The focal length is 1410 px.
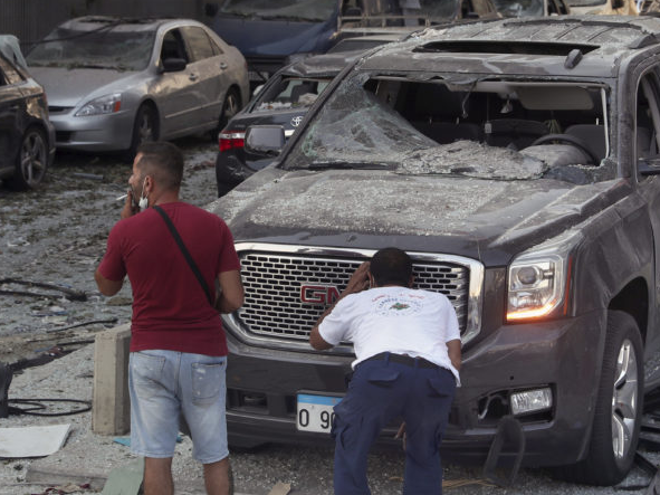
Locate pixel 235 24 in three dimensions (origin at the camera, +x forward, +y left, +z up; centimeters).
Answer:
(2085, 140, 330)

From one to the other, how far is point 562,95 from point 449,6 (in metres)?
15.2

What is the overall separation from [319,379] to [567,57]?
2281 mm

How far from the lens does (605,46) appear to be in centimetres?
713

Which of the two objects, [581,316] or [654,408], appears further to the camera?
[654,408]

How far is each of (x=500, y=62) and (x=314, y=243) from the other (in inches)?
70.8

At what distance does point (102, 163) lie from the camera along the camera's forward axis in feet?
55.8

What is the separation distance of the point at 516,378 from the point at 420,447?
564mm

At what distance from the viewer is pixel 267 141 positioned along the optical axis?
721cm

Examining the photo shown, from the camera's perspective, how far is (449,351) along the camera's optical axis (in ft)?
17.1

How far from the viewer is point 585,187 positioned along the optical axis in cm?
640

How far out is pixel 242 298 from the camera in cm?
516

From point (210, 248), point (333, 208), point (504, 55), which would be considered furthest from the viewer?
point (504, 55)

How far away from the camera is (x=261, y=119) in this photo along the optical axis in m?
11.7

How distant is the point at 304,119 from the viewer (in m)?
7.25

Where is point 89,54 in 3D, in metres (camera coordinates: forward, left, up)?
(17.48, 2.98, 2.40)

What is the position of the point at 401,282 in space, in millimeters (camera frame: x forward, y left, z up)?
(5284, -267, -129)

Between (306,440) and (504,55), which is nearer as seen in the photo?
(306,440)

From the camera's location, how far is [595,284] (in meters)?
5.73

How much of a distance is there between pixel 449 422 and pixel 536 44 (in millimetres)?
2494

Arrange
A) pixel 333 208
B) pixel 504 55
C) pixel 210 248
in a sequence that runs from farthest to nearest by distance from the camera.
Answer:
pixel 504 55 > pixel 333 208 > pixel 210 248

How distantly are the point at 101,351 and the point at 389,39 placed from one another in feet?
27.7
